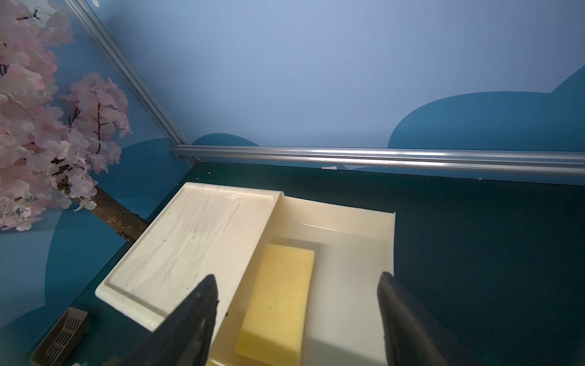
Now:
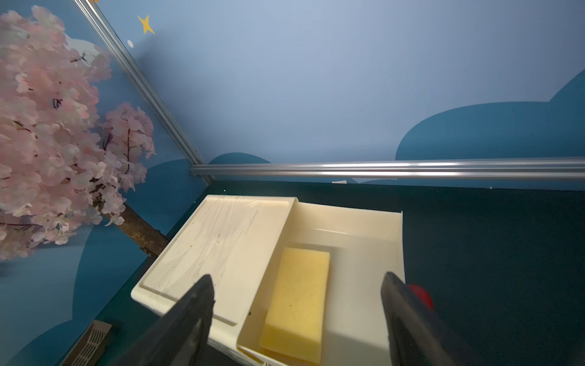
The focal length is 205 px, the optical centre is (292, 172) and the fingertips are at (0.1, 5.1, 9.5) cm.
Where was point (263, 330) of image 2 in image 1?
[239, 335]
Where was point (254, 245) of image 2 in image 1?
[234, 242]
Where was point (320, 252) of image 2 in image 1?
[304, 250]
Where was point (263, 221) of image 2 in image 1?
[245, 216]
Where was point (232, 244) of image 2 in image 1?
[208, 242]
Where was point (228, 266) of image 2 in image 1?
[203, 267]
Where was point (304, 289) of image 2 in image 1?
[285, 290]
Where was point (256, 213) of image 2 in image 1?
[237, 207]
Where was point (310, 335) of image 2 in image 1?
[289, 342]
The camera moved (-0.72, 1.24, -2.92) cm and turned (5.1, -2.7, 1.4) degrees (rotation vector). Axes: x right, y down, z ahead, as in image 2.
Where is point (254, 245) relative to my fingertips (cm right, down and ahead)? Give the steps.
Match in image 1: (234, 242)
Lens distortion: small, but non-square pixels can throw off triangulation
Estimated depth ≈ 29.1 cm
Right of the camera ≈ -5.4 cm
Down from the camera ≈ 9.6 cm
From the fingertips = (right, down, depth) − fingertips = (-5.4, 9.6, 29.1) − (0.1, 5.1, 9.5) = (-5.5, 4.5, 19.6) cm
Between the fingers? no
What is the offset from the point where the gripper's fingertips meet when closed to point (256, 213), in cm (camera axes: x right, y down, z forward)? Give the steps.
Match in image 1: (237, 207)
Lens distortion: small, but non-square pixels can throw off triangulation
Estimated depth ≈ 33.8 cm
Right of the camera ≈ -5.9 cm
Down from the camera ≈ 6.2 cm
From the fingertips = (right, down, depth) − fingertips = (-5.9, 6.2, 33.8) − (0.1, 5.1, 9.5) = (-6.0, 1.1, 24.3) cm
Between the fingers? no
